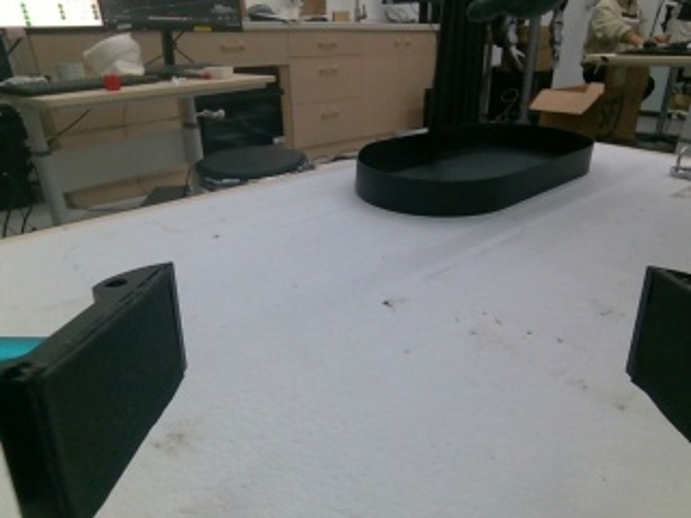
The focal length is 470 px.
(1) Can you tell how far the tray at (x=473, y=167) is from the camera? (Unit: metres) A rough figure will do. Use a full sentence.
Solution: Looking through the camera, the tray at (x=473, y=167) is about 0.51 metres away.
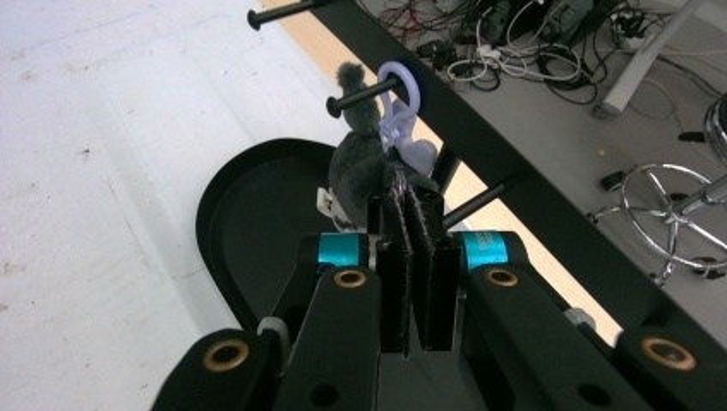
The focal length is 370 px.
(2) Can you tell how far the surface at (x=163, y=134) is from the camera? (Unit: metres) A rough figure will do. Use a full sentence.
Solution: Looking through the camera, the surface at (x=163, y=134) is about 0.36 metres away.
